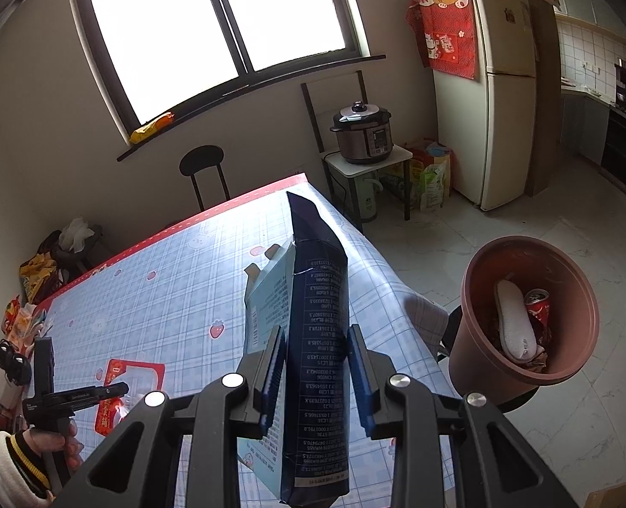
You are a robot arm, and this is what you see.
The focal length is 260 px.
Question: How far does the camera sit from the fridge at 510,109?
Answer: 910 mm.

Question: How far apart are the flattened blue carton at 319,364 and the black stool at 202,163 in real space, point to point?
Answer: 1220 mm.

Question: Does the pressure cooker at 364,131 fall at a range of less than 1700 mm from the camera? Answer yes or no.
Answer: Yes.

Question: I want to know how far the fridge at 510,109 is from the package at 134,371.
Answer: 1734 mm.

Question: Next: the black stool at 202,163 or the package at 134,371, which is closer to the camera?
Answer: The package.

